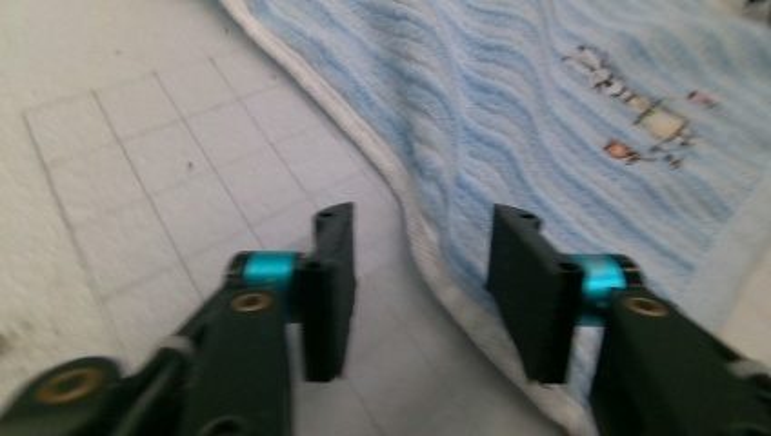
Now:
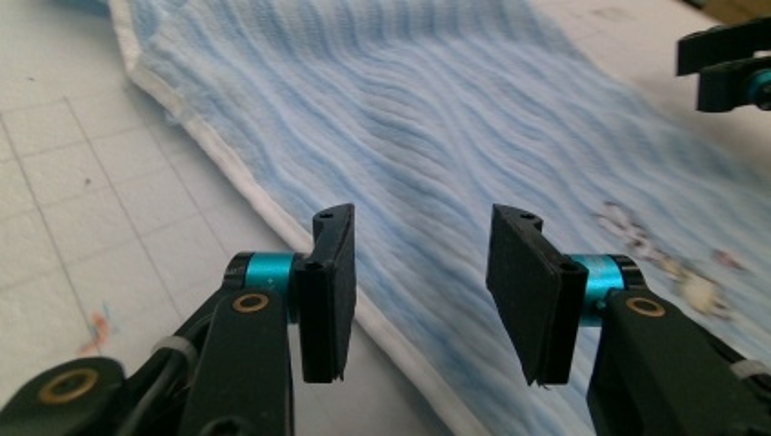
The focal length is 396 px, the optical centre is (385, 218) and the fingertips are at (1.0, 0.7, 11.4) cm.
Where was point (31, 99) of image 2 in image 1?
[121, 74]
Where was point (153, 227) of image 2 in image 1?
[264, 217]
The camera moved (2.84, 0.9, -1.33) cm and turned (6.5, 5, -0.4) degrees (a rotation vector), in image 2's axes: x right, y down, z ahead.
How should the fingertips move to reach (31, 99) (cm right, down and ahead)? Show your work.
Same point in image 1: (121, 74)
Lens distortion: small
Without the rotation = (121, 74) rotated by (-6.5, -5, 0.4) degrees = (80, 114)
Parallax in x = 80 - 31 = 49 px
Pixels from centre = 80 - 385 = -305 px
Depth = (focal length * move right - pixels from centre * move ahead) / parallax = (396 * 2.84 - (-305) * (-1.33)) / 49 = (1124.64 - 405.65) / 49 = 718.99 / 49 = 14.7 cm
Right of the camera: about -13.3 cm
Down from the camera: about -4.4 cm
Offset = (right, down, depth) - fingertips = (-13.3, -4.4, 14.7) - (1.0, 0.7, 11.4) = (-14.3, -5.1, 3.3) cm
Would the fingertips close on that exact spot? no
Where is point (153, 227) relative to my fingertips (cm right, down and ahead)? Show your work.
Same point in image 1: (264, 217)
Lens distortion: small
Without the rotation = (264, 217) rotated by (-6.5, -5, 0.4) degrees = (224, 262)
Parallax in x = 224 - 153 = 71 px
Pixels from centre = 224 - 385 = -161 px
Depth = (focal length * move right - pixels from centre * move ahead) / parallax = (396 * 2.84 - (-161) * (-1.33)) / 71 = (1124.64 - 214.13) / 71 = 910.51 / 71 = 12.8 cm
Right of the camera = (x - centre x) * depth / focal length = (153 - 385) * 12.8 / 396 = -7.5 cm
Down from the camera = (y - centre y) * depth / focal length = (227 - 218) * 12.8 / 396 = 0.3 cm
Offset = (right, down, depth) - fingertips = (-7.5, 0.3, 12.8) - (1.0, 0.7, 11.4) = (-8.5, -0.4, 1.4) cm
Would the fingertips close on that exact spot? no
